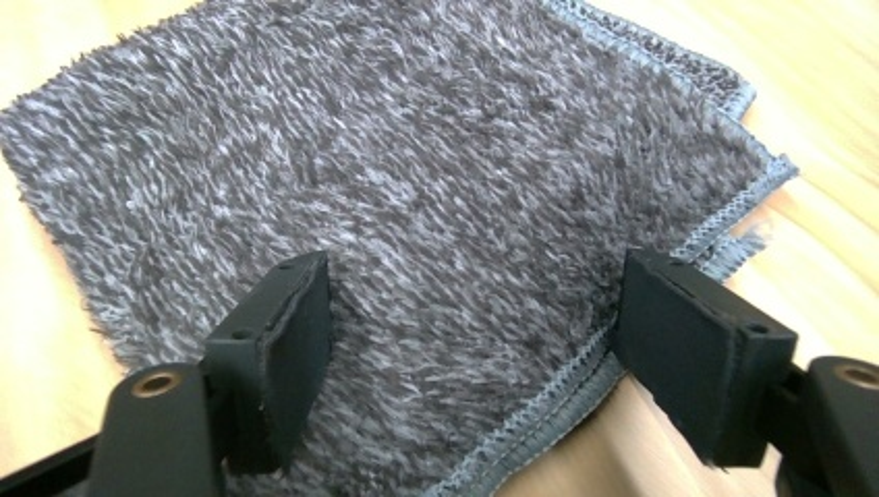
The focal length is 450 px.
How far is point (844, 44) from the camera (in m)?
0.142
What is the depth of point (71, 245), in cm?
10.1
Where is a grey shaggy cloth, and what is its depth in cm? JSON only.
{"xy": [463, 141], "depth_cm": 11.4}
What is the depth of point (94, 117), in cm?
12.0
